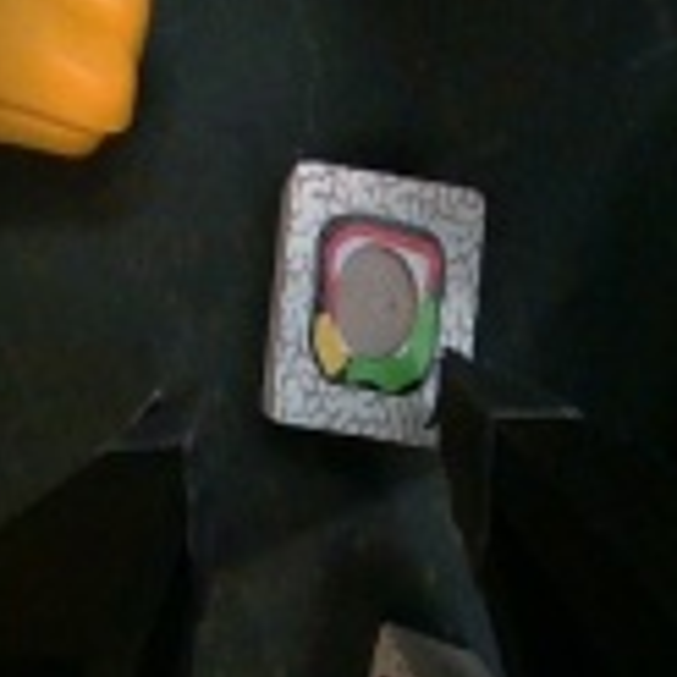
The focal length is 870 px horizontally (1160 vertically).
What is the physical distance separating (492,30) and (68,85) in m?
0.088

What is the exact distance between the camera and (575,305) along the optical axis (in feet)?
0.609

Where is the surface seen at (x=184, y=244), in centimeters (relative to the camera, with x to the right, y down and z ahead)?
(-3.2, -1.4, 17.5)

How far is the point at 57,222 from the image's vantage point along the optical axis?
17.3cm

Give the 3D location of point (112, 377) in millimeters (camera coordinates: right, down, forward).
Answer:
(-47, 6, 177)

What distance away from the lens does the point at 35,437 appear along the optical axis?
17.6cm

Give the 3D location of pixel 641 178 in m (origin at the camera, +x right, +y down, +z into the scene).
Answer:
(0.064, -0.026, 0.187)

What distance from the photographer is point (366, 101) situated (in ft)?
0.588

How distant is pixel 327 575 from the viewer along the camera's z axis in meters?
0.183

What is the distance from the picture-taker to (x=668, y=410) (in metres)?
0.189

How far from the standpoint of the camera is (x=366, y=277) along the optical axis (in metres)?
0.157

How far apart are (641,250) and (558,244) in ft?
0.059

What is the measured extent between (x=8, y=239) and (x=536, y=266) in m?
0.110

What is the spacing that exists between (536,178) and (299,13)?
56 millimetres

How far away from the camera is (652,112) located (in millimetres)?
187

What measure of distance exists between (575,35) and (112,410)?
11.3 centimetres

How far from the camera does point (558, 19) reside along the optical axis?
184 millimetres

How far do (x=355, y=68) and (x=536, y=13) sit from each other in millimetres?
40
